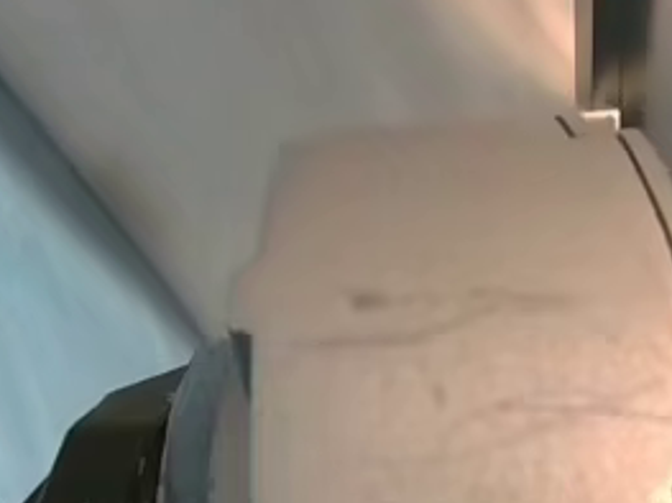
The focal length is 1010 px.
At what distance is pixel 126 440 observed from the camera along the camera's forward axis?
0.074 meters

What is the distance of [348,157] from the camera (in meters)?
0.085

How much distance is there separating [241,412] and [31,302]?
414 mm

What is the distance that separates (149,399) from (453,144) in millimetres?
33

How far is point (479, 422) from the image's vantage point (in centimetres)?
6.5

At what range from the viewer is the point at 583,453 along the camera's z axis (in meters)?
0.063

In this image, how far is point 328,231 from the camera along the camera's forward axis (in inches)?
3.04

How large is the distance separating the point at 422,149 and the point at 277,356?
2.5cm

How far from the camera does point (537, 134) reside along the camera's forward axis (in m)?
0.087

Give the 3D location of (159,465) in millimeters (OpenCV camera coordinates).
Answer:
(-13, 16, 72)

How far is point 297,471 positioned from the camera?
6.4cm

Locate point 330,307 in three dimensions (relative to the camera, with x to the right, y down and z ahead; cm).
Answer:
(0.0, 0.4, 7.1)

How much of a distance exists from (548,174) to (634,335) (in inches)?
0.71

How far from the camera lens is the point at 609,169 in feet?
0.266

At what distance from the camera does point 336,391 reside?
67 mm

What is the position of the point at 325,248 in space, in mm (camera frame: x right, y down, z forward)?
(-1, 0, 76)
